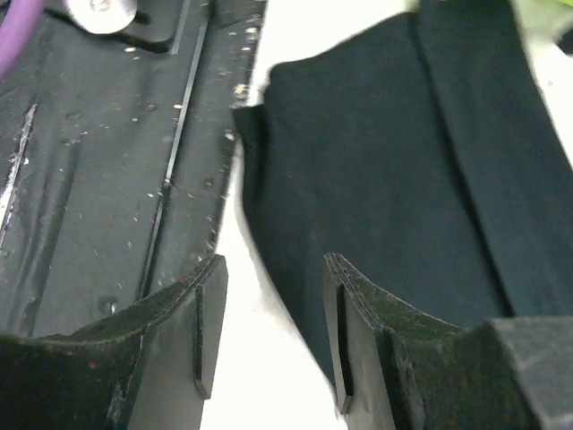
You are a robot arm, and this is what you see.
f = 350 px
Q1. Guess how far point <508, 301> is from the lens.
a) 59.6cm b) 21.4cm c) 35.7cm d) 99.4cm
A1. b

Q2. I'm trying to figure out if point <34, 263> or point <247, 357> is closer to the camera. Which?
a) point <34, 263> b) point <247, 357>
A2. a

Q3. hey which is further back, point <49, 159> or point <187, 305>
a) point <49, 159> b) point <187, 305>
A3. a

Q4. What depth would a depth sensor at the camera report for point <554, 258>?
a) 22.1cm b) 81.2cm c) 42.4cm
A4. a

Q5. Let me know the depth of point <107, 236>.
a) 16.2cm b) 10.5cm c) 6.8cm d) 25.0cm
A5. a

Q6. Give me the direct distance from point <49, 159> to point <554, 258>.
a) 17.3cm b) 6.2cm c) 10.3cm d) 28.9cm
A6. d

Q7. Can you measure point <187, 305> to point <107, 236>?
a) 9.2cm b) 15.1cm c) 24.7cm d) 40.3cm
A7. a

